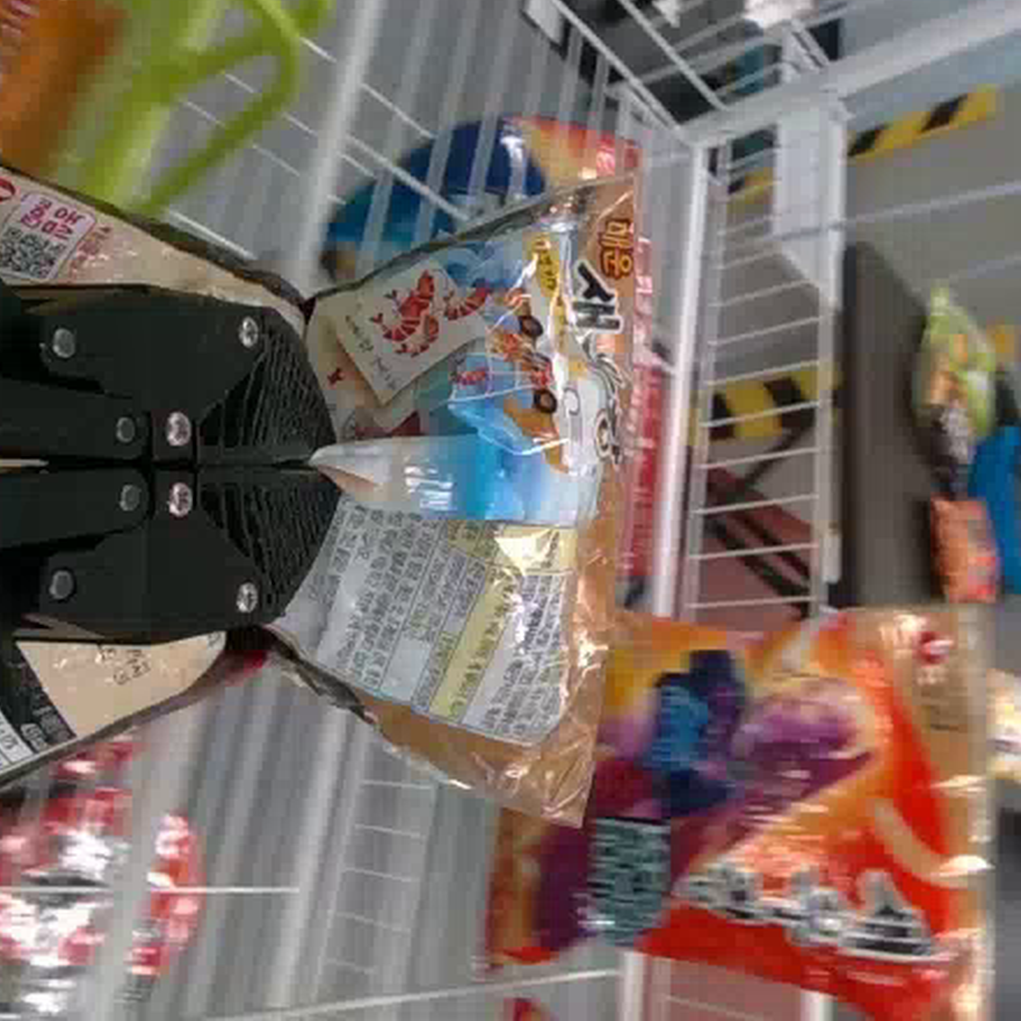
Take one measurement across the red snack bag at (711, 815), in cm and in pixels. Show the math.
Actual span ≈ 19.1 cm
Opposite edges: (502, 815), (985, 815)
Span in pixels = 985 - 502 = 483 px
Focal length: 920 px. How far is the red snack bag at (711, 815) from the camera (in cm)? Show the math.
Distance from the camera = focal length × actual span / span in pixels = 920 × 19.1 / 483 = 36.4 cm
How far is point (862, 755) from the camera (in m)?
0.343
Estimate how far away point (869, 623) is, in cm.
37.7
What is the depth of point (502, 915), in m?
0.368
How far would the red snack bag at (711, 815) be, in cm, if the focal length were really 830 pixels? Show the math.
Distance from the camera = focal length × actual span / span in pixels = 830 × 19.1 / 483 = 32.8 cm
